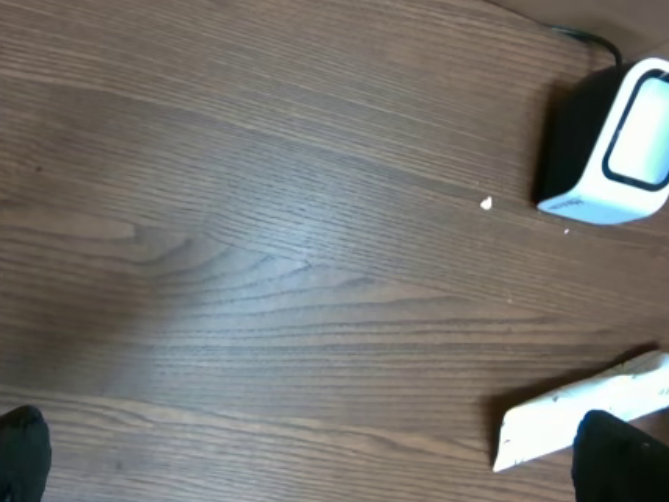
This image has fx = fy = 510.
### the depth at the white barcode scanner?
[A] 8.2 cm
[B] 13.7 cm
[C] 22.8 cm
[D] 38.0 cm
[D]

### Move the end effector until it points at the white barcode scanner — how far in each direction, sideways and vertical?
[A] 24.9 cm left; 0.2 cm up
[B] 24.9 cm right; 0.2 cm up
[B]

